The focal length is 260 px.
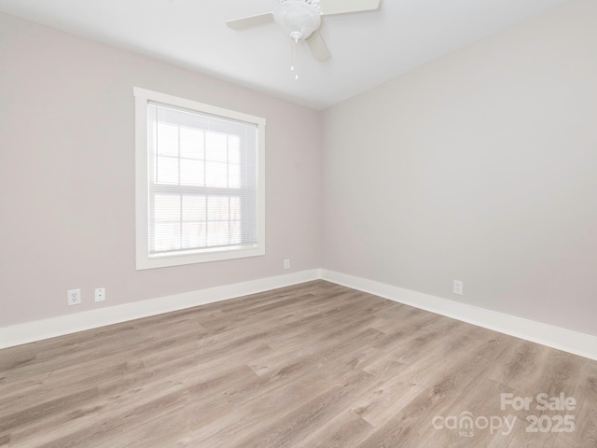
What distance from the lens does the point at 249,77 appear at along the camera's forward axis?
307cm

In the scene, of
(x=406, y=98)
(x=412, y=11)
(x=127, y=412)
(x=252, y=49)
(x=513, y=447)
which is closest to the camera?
(x=513, y=447)

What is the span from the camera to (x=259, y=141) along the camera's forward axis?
11.3 feet

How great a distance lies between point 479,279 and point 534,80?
1715 millimetres

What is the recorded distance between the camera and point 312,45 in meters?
2.24

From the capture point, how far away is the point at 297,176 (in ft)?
12.7

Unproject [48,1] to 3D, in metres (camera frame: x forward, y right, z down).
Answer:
(1.95, -1.84, -1.64)

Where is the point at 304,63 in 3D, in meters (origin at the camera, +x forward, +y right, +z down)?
(2.76, 0.06, -1.68)

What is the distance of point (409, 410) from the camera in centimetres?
141

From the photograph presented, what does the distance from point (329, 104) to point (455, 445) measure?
3.85 meters

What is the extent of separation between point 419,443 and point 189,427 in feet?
3.56

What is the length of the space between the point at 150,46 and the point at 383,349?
11.0 feet

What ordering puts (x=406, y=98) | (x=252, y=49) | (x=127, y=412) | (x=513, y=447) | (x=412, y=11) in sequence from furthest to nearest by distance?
(x=406, y=98) → (x=252, y=49) → (x=412, y=11) → (x=127, y=412) → (x=513, y=447)

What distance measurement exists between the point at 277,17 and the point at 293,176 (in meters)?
2.14

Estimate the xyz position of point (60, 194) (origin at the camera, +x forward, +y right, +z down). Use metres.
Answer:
(2.27, -2.04, -0.25)

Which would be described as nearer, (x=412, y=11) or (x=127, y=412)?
(x=127, y=412)

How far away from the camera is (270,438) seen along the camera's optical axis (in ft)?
4.07

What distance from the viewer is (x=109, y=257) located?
2490 millimetres

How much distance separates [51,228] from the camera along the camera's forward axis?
224cm

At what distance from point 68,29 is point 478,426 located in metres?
3.98

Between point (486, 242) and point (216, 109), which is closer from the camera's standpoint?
point (486, 242)

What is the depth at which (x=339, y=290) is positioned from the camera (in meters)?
3.52

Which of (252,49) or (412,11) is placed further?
(252,49)
